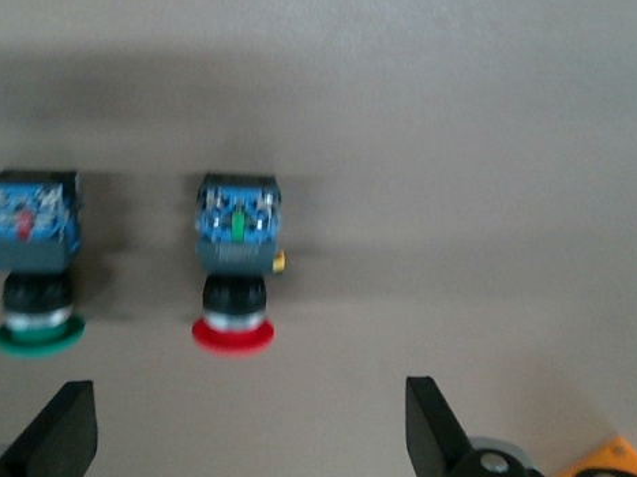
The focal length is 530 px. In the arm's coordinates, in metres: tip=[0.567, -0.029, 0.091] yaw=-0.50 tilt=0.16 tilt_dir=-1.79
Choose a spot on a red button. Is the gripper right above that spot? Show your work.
Red button: at (233, 338)
Going straight down, the gripper lands at: (251, 284)
Offset right in the image: about -0.009 m
Offset up in the image: about -0.028 m
Image right, in the arm's axes = (cos(yaw), sin(yaw)) = (cos(-0.50), sin(-0.50)) = (0.878, -0.479)
Image up, in the arm's axes = (-sin(yaw), cos(yaw)) = (0.479, 0.878)
Move = offset right * image right + offset up * image up = -0.009 * (0.878, -0.479) + (-0.028) * (0.479, 0.878) = (-0.021, -0.020) m
New position = tip + move = (0.567, -0.029) + (-0.021, -0.020) = (0.546, -0.049) m
Length of the move = sqrt((-0.021)^2 + (-0.020)^2) = 0.029 m
Lined up (within 0.02 m)? 0.029 >= 0.02, so no
